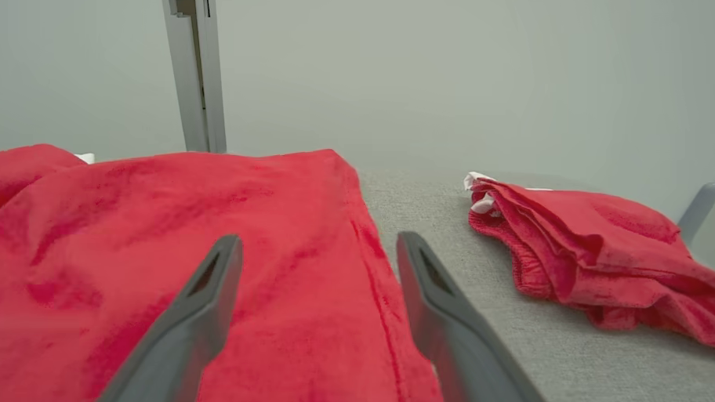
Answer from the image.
1. Distance of pixel (650, 267) relative to the red hem at (383, 310)? In cm, please. Leave out the unit.
14.9
2. Compute the depth of pixel (4, 184) in camera coordinates. In cm, please. Leave out the unit.
21.5
3. How far does the camera sit from the red hem at (383, 310)? In cm, please. Leave out the unit.
21.6
4. Find the depth of pixel (650, 267). In cm, please. Leave out the unit.
23.1
5. How far away from the viewer does pixel (146, 367) sit? In cm, please. Leave out the unit.
6.0
6. I want to know how far pixel (540, 233) is from pixel (707, 380). In cm, please. Leave out the unit.
11.9
